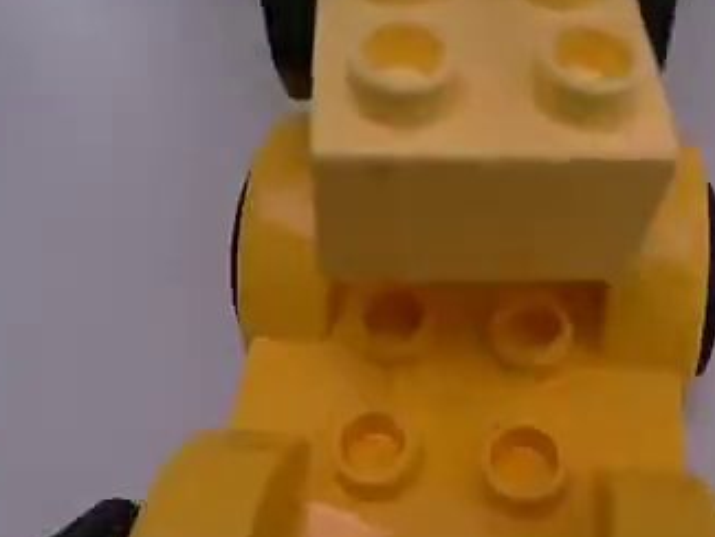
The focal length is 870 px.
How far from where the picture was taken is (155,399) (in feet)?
0.42

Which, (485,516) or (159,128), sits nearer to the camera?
(485,516)

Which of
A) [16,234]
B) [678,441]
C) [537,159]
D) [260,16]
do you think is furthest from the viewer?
[260,16]

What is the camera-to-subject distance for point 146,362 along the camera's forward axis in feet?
0.43

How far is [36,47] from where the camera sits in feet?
0.59

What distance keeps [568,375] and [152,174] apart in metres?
0.09

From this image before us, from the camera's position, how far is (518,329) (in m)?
0.10

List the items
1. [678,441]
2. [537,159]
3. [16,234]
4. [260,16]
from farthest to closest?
[260,16] > [16,234] > [678,441] > [537,159]

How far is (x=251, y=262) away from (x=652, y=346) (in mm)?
47

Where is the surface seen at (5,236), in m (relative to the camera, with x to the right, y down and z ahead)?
(-0.058, -0.005, 0.149)

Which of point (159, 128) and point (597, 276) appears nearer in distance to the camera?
point (597, 276)

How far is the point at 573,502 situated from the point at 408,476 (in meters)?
0.02

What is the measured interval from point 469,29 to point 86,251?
0.09 metres

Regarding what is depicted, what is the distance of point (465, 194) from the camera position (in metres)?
0.07

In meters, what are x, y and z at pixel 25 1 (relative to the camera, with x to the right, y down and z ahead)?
(-0.071, -0.057, 0.188)

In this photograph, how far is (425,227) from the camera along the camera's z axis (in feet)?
0.26

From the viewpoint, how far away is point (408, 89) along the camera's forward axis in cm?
7.1

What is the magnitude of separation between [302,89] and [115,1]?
11.0 centimetres

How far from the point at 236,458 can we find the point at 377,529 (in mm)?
16

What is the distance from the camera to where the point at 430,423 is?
0.307ft

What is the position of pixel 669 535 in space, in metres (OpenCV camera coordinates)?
(0.027, 0.023, 0.074)

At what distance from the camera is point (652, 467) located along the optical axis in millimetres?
90
